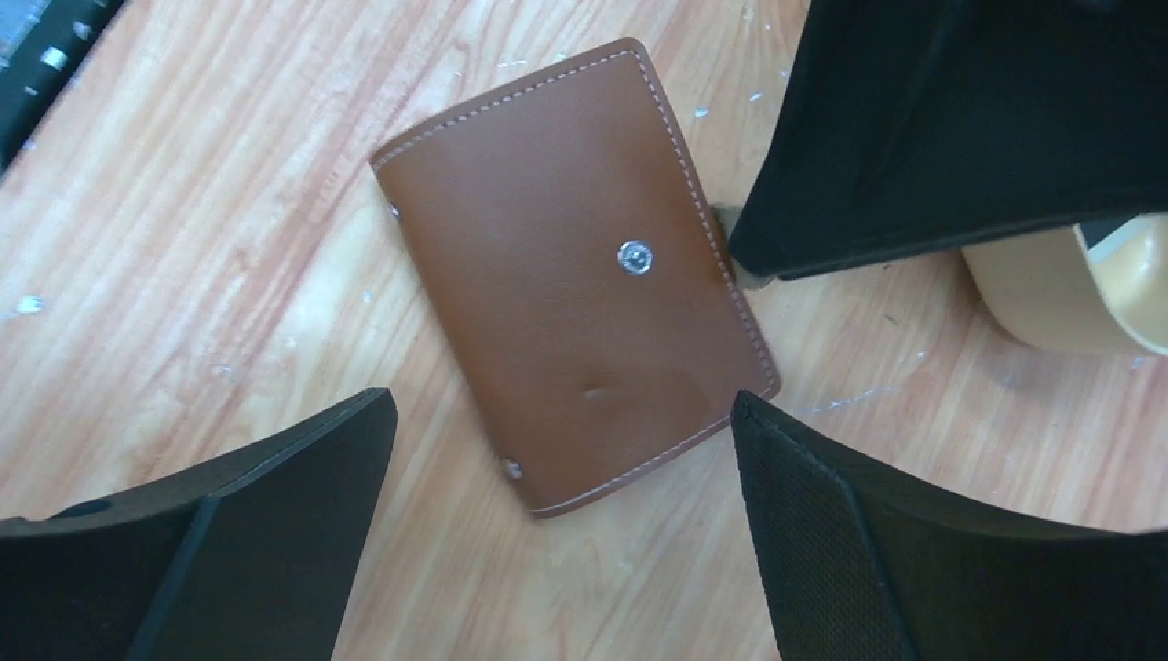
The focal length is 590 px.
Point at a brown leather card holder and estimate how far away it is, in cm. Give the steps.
Pixel: (541, 186)
Edge pixels: (500, 89), (661, 463)
Apparent size = √((661 - 500)² + (463 - 89)²) = 407 px
True size ≈ 11.0 cm
Depth = focal length × true size / apparent size = 590 × 11.0 / 407 = 15.9 cm
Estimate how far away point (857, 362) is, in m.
0.201
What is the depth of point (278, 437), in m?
0.109
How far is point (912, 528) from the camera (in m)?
0.068
